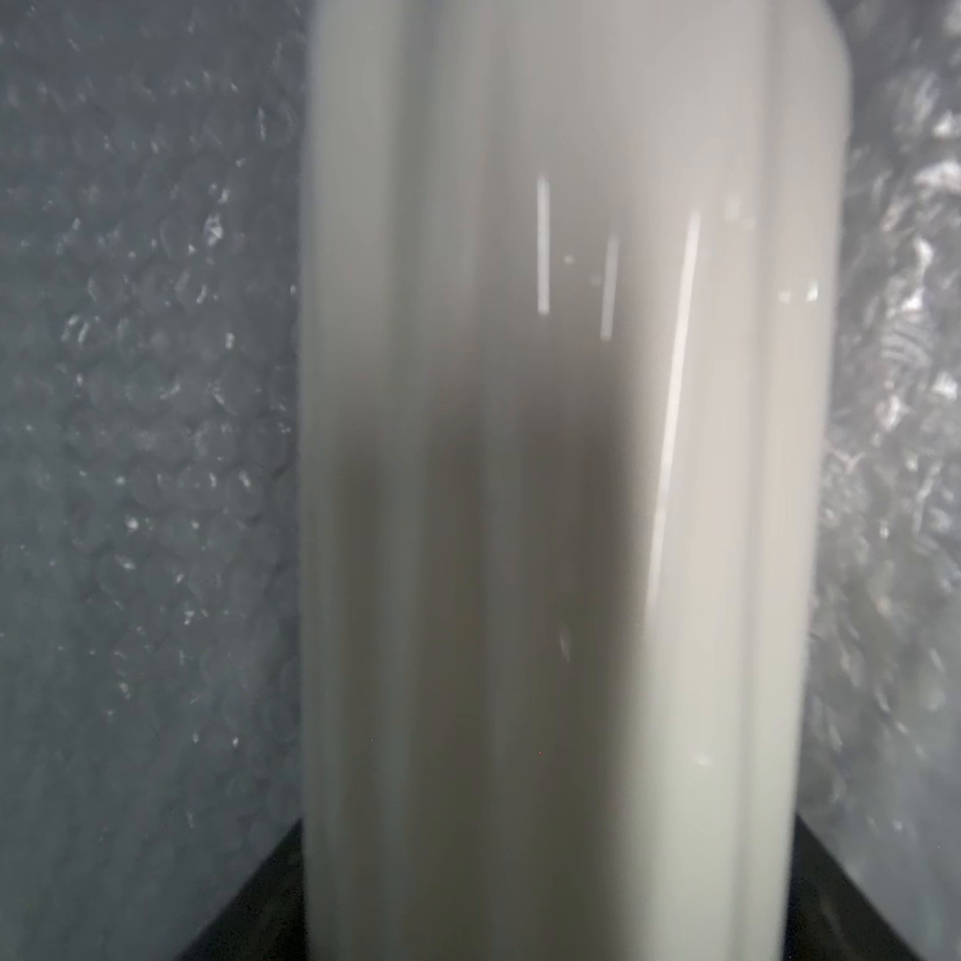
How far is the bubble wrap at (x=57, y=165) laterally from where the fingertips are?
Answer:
Left by 10.3 centimeters.
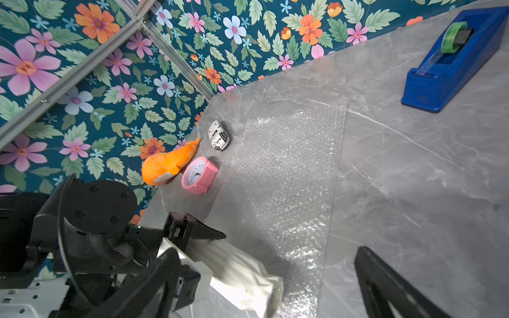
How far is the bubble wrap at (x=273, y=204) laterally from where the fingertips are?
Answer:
Right by 2.3 centimeters.
